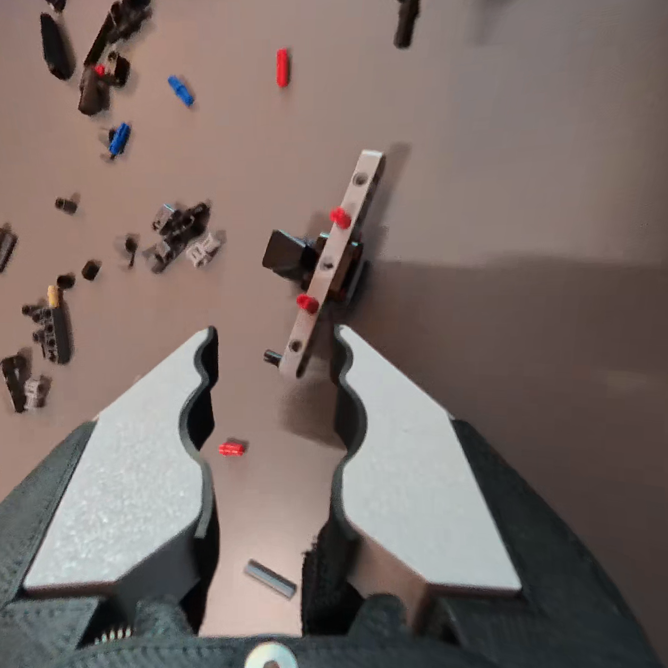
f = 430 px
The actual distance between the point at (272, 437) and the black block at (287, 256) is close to 76 mm.
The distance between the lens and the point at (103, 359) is 205 mm.
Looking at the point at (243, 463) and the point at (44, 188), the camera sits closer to the point at (243, 463).
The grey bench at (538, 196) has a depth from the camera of 168 mm.
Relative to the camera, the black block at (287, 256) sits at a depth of 162 mm.
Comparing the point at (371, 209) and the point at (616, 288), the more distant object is the point at (371, 209).
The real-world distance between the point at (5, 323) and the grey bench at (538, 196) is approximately 270 mm.
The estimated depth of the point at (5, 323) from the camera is 225 mm.
